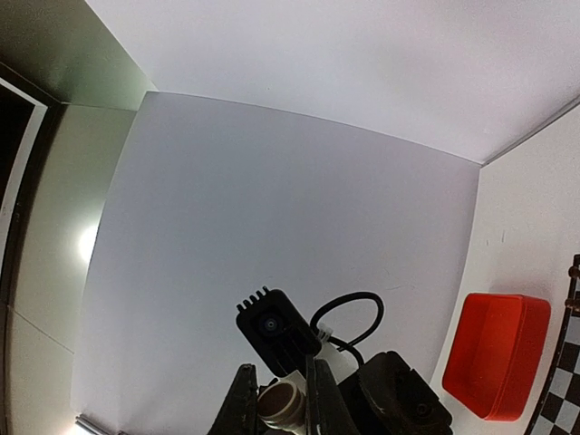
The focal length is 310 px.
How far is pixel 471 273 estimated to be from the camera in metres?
0.604

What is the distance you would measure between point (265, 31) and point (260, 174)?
359 millimetres

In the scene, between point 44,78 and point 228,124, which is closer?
point 228,124

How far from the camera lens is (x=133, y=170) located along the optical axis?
2.648 ft

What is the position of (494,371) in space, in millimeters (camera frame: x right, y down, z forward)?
(349, 253, 391)

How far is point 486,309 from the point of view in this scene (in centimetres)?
47.9

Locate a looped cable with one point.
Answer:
[362,295]

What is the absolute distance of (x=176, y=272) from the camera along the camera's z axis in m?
0.745

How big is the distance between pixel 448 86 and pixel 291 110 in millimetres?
406

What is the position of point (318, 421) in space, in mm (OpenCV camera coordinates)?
(8, 48, 63)

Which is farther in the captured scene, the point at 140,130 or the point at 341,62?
the point at 140,130

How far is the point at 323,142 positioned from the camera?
2.474 feet

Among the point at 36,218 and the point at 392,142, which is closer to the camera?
the point at 392,142

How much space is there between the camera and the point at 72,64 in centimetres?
88.9

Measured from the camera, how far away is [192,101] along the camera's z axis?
819 mm

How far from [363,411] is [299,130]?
70.1cm

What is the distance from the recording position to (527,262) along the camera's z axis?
15.73 inches

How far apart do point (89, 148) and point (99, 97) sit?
0.842 ft
